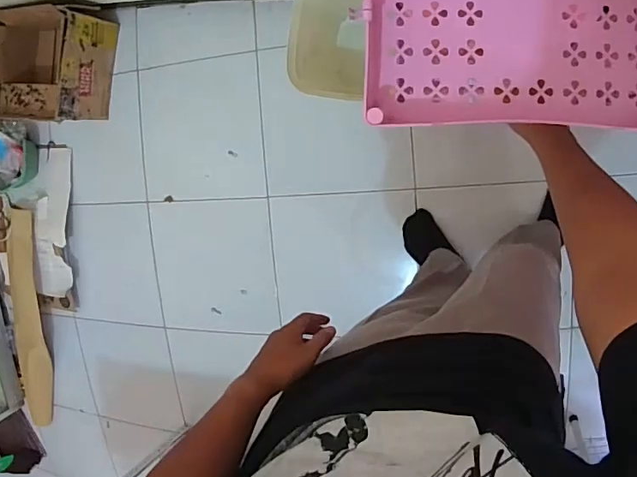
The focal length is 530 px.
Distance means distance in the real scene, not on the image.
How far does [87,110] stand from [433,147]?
99.9cm

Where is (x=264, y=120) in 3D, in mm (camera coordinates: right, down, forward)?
(-144, -311, 1370)

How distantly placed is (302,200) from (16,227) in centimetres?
99.9

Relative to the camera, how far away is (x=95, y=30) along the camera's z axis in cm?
134.3

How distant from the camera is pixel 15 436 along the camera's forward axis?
1856mm

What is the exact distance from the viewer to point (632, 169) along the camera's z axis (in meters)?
1.17

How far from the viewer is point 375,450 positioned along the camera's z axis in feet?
1.23

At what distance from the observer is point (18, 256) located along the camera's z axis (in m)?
1.58

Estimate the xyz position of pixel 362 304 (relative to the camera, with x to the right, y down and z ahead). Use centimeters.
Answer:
(11.6, 17.5, 139.6)

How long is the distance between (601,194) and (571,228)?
0.04 metres

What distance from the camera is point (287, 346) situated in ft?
2.08

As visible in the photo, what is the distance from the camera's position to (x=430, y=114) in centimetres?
48.9

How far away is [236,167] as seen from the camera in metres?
1.43

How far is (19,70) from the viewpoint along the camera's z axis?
155.2 cm

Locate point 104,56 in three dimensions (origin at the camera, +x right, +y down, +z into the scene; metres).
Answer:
(-0.640, -0.514, 1.400)

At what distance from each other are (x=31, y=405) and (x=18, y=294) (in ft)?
1.63
